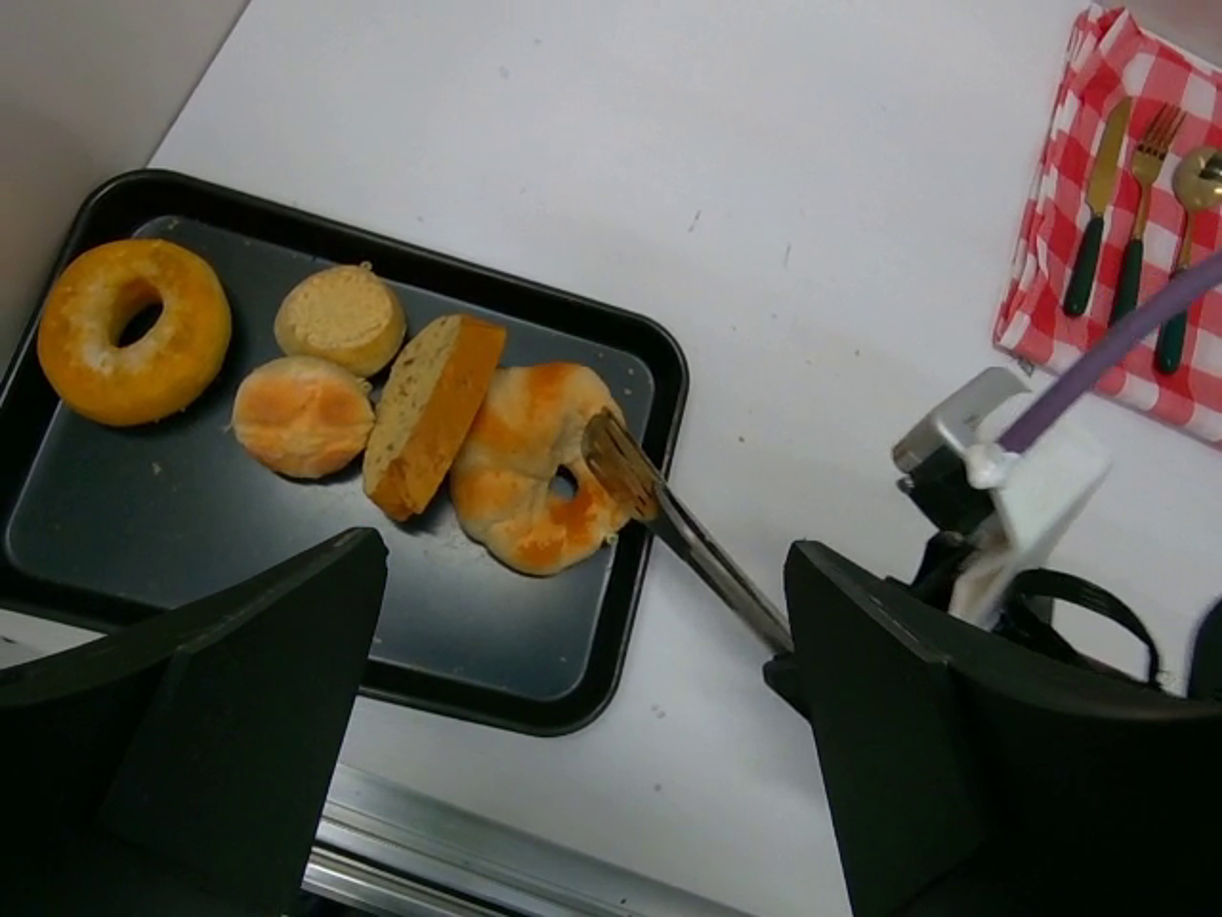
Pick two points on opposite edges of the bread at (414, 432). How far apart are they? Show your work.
True size ≈ 10.3 cm
Endpoints: (378, 506), (472, 316)
Size in the image = √((472 - 378)² + (506 - 316)²) = 212 px
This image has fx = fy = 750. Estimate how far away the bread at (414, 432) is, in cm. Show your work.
Distance from the camera = focal length × true size / size in the image = 750 × 10.3 / 212 = 36.4 cm
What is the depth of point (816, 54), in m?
0.52
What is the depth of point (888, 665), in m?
0.10
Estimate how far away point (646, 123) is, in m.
0.48
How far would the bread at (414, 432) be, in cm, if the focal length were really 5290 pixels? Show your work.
Distance from the camera = focal length × true size / size in the image = 5290 × 10.3 / 212 = 257.0 cm
